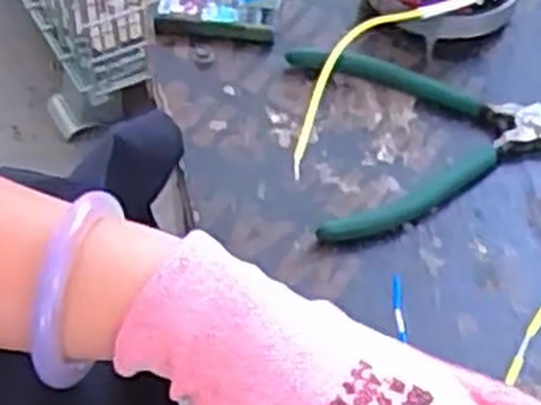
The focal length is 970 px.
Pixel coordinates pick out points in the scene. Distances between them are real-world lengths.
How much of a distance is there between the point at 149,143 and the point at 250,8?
4.50 inches

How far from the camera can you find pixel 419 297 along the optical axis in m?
0.434

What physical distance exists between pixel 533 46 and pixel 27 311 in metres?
0.336

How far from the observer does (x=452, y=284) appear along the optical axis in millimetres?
438

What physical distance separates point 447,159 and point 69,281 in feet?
0.710

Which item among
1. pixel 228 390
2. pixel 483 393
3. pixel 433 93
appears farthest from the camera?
pixel 433 93

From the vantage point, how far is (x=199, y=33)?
1.735 feet

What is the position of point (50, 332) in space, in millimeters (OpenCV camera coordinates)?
(-76, 45, 337)

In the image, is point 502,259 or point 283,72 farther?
point 283,72

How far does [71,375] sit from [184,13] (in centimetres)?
24.5

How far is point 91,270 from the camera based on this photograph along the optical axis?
1.106ft

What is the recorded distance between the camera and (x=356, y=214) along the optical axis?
45.2 cm

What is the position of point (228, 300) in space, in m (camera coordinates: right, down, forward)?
(-0.014, 0.032, 0.319)

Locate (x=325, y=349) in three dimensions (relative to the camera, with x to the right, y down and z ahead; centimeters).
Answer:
(1.8, 4.7, 31.7)

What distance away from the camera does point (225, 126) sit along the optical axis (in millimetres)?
494

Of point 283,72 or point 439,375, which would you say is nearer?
point 439,375

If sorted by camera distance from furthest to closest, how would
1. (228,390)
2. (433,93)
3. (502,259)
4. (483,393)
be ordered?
(433,93) → (502,259) → (483,393) → (228,390)

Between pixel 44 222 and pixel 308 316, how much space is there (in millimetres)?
97

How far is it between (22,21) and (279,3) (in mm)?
895

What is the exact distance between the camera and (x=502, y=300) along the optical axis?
0.428m

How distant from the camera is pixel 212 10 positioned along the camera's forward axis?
0.532 metres

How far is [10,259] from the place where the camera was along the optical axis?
1.096 feet

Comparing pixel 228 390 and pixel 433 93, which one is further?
pixel 433 93
